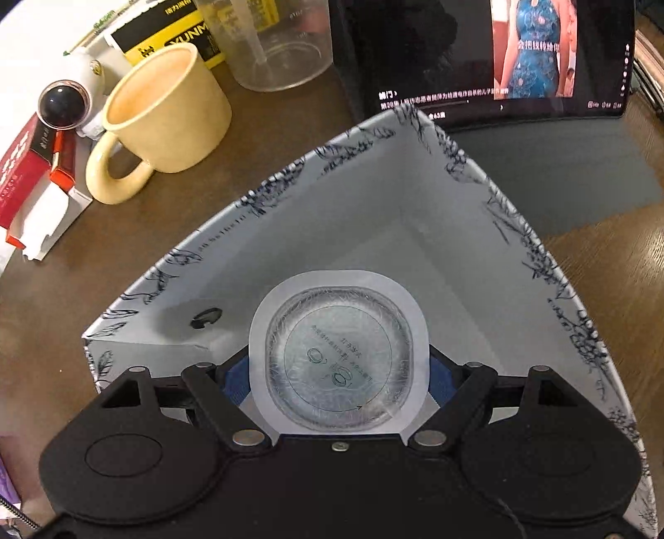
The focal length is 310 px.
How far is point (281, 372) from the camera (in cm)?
12.6
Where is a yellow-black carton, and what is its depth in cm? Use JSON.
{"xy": [166, 37], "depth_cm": 18.7}
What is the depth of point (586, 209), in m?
0.176
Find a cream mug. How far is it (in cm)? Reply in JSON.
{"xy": [162, 116], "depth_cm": 16.7}
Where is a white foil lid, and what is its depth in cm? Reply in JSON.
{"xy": [338, 361], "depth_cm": 12.9}
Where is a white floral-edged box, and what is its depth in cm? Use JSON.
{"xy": [415, 232], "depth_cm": 17.1}
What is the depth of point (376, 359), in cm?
12.9
